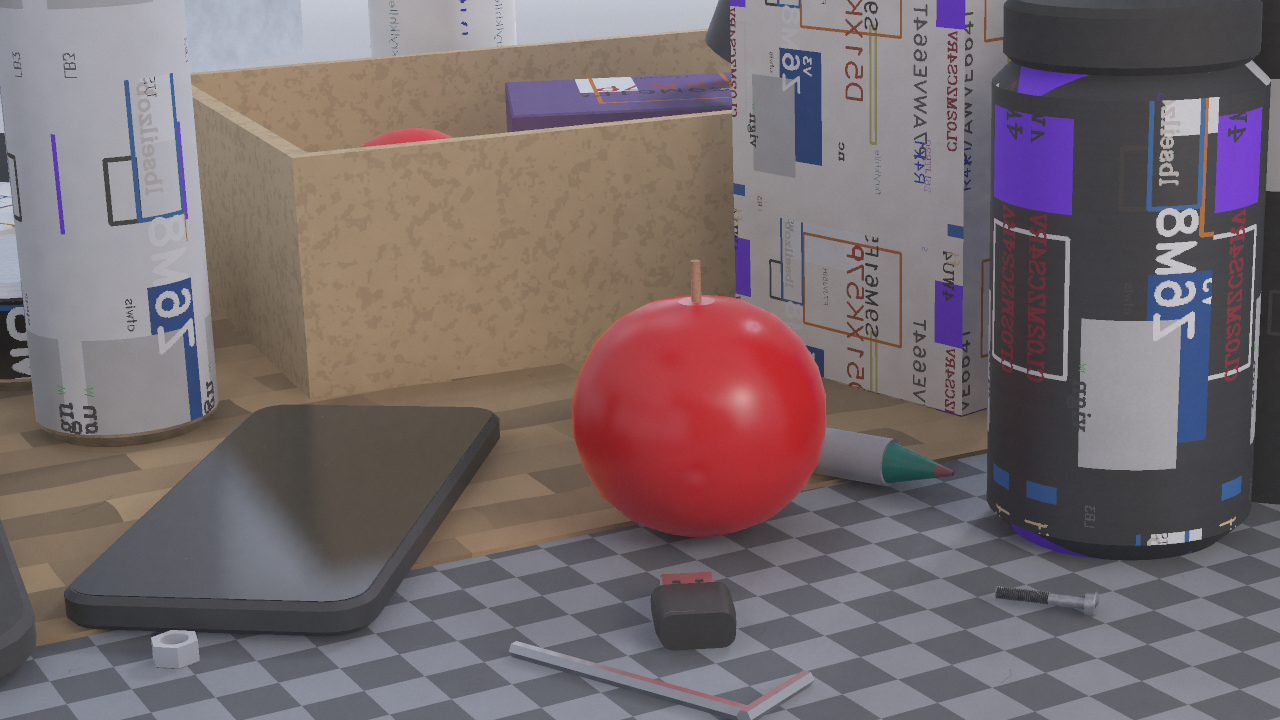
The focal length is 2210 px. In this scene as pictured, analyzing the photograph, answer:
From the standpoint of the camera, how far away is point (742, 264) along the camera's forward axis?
2.296 feet

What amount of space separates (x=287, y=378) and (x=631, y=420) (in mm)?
209

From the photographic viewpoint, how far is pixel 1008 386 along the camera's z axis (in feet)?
1.747

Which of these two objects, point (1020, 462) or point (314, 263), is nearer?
point (1020, 462)

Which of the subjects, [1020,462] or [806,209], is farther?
[806,209]

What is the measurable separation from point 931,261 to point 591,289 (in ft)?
0.400

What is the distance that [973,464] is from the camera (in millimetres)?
603

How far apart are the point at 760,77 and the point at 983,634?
0.241 m

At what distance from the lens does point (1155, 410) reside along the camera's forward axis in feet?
1.685

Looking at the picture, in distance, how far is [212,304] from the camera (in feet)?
2.616

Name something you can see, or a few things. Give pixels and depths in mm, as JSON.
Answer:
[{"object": "phone", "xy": [290, 523], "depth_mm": 546}, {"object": "plug", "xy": [693, 612], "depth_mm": 484}]

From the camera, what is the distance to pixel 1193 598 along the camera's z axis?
1.660ft

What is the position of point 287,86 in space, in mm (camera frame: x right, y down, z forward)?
(-135, -105, 850)

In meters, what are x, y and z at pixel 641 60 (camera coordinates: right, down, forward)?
(0.001, -0.123, 0.906)

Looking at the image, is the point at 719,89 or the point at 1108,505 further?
the point at 719,89

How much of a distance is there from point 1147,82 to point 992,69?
0.125m

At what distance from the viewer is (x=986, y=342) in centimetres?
64.0

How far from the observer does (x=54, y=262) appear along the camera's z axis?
621 mm
